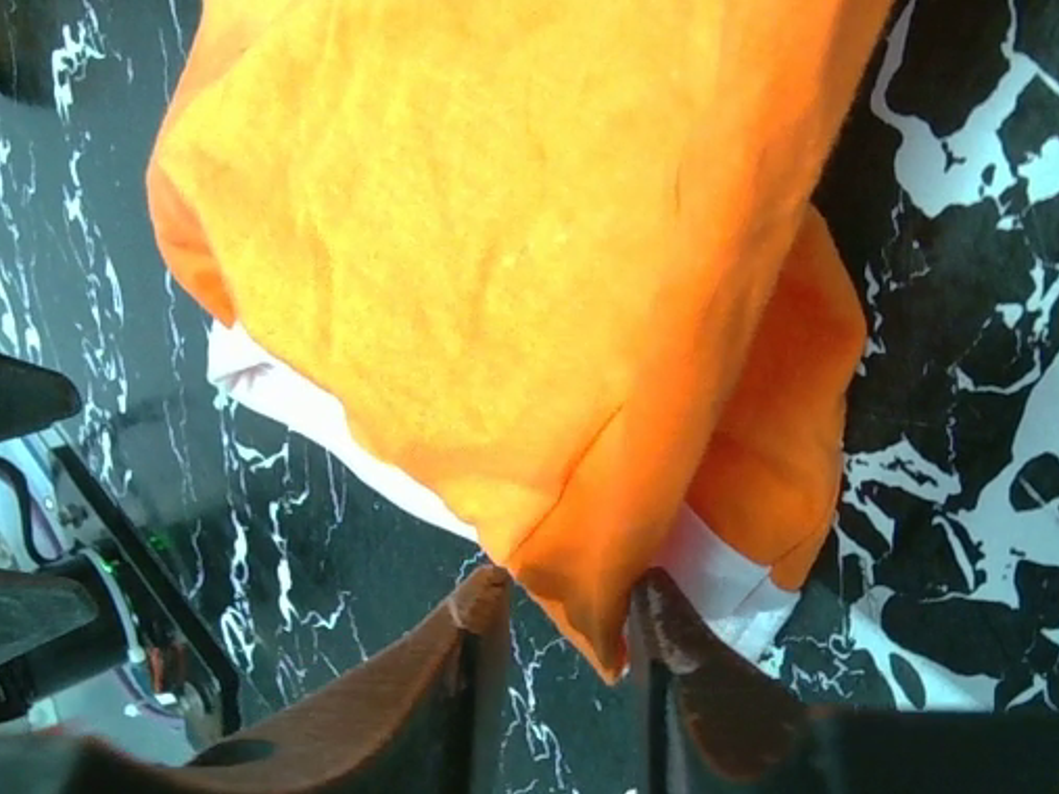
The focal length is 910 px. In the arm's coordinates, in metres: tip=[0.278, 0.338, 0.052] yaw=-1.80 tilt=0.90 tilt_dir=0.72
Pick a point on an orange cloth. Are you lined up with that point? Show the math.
Orange cloth: pixel (483, 166)
Where the gripper would land if lowered vertically: (563, 584)
Gap right in the image ~ -0.013 m
Gap up in the image ~ 0.065 m
Image right, in the arm's axes = (cos(yaw), sin(yaw)) = (cos(-1.80), sin(-1.80)) = (-0.227, -0.974)
Image up, in the arm's axes = (-sin(yaw), cos(yaw)) = (0.974, -0.227)
Move = gap right * image right + gap up * image up = -0.013 * (-0.227, -0.974) + 0.065 * (0.974, -0.227) = (0.066, -0.002) m
Goal = tip + move = (0.278, 0.338) + (0.066, -0.002) = (0.344, 0.336) m
Distance to move = sqrt(0.066**2 + (-0.002)**2) = 0.066 m
Lined up (within 0.02 m)? 0.066 >= 0.02, so no
